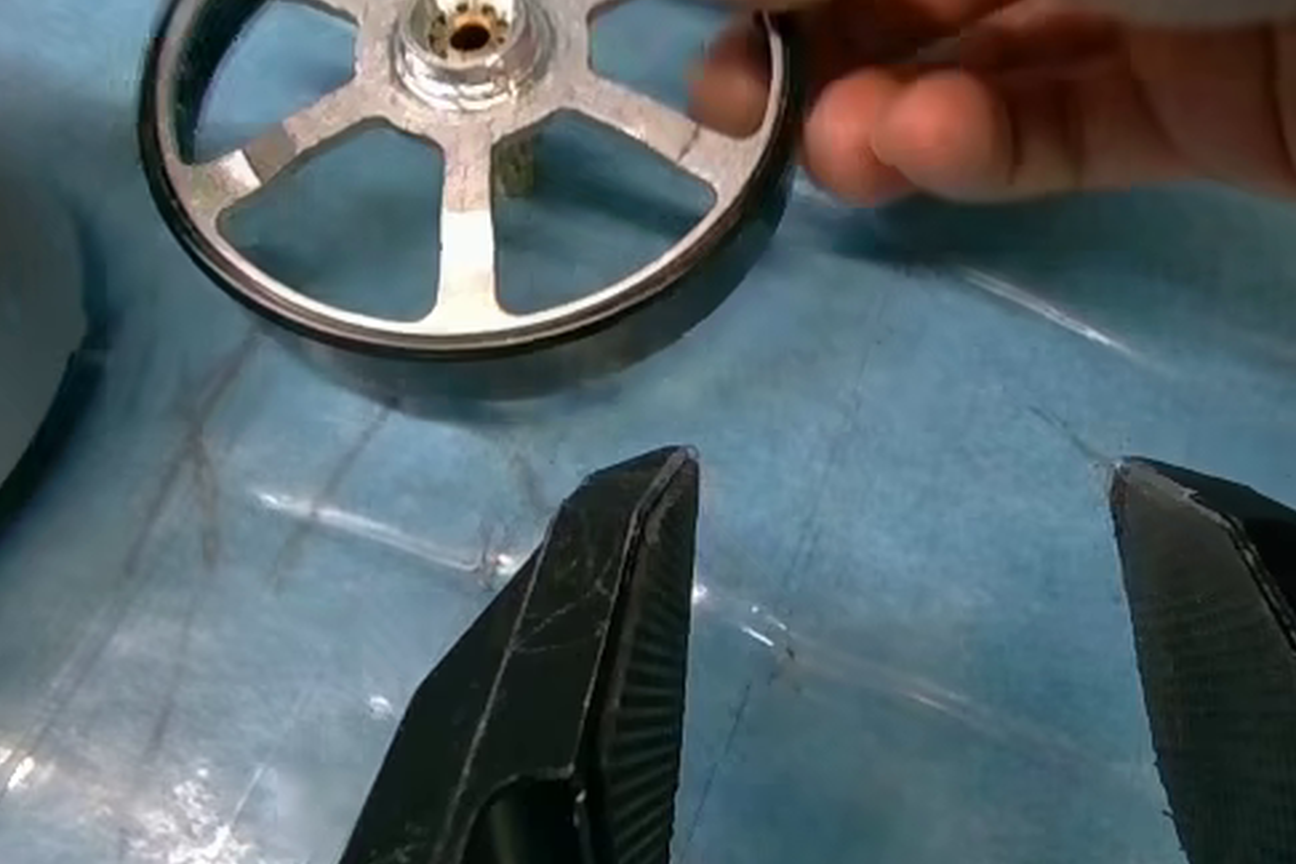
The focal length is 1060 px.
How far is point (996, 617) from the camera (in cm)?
14.0
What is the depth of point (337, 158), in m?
0.16
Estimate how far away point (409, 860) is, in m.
0.06
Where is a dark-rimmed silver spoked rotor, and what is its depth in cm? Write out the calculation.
Pixel: (473, 46)
Edges: (148, 63), (790, 127)
Size in pixels = √((790 − 148)² + (127 − 63)²) = 645 px
Physical size ≈ 8.1 cm
Depth = focal length × physical size ÷ size in pixels = 1060 × 8.1 ÷ 645 = 13.3 cm
